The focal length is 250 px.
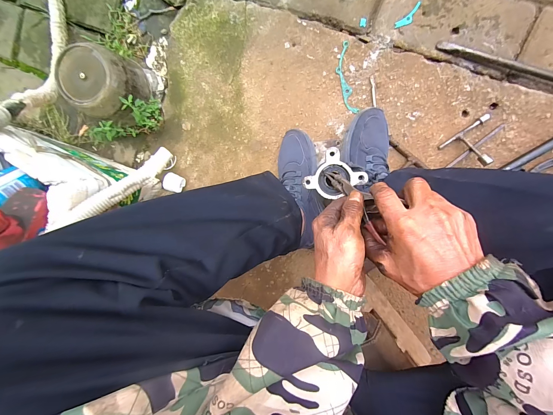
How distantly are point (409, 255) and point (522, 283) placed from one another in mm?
86

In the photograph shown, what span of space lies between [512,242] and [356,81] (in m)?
0.439

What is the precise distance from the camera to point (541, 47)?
0.513 meters

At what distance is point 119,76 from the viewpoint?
55.3 centimetres

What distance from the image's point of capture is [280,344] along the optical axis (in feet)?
0.753

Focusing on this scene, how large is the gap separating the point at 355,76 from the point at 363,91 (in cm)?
3.8

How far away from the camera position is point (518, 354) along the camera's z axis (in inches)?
7.43

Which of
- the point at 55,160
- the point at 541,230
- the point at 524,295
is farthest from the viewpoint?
the point at 55,160

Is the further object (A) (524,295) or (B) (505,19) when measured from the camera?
(B) (505,19)

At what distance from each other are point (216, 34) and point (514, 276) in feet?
2.270

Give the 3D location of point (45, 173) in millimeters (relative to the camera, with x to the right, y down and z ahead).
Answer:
(-374, -54, 408)

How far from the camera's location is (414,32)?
0.541 m

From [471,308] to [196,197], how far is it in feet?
1.063

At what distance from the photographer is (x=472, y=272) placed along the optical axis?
0.224 meters

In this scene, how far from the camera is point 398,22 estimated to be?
54.3 centimetres

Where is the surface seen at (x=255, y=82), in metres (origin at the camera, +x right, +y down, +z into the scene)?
(-0.049, -0.296, 0.599)

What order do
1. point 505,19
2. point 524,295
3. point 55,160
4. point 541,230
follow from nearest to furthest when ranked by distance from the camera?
1. point 524,295
2. point 541,230
3. point 55,160
4. point 505,19

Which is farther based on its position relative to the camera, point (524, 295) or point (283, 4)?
point (283, 4)

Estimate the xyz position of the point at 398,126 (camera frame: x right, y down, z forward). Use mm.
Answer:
(275, -183, 568)

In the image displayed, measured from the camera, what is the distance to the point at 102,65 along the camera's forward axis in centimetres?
53.6

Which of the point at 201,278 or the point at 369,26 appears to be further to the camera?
the point at 369,26

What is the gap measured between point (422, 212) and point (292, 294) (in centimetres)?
15.4

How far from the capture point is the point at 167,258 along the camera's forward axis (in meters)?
0.258
